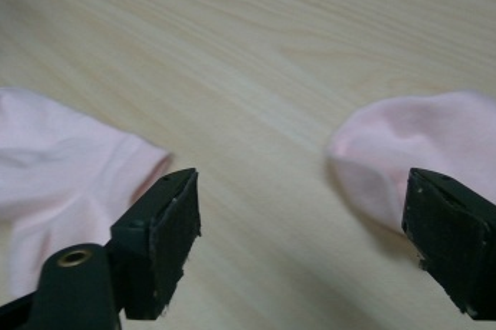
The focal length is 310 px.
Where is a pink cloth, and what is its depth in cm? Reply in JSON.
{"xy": [63, 170], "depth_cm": 18.5}
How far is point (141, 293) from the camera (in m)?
0.066
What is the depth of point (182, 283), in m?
0.149
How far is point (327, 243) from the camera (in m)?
0.151
